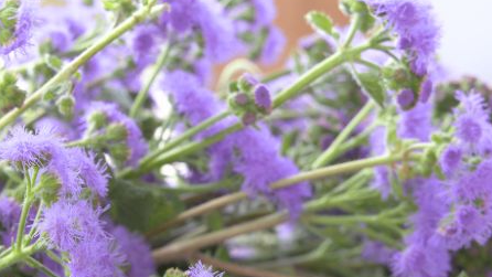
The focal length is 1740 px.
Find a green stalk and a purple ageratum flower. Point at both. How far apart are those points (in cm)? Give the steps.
Green stalk: pixel (33, 97), depth: about 74.6 cm
Purple ageratum flower: pixel (473, 176), depth: about 79.9 cm
Offset in the image plane: about 20.1 cm
Depth offset = 79.9 - 74.6 = 5.3 cm
Distance = sqrt(offset in the image plane^2 + depth offset^2) = sqrt(20.1^2 + 5.3^2) = 20.8 cm
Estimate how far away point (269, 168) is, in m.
0.83
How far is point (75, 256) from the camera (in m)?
0.71
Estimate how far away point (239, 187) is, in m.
0.86
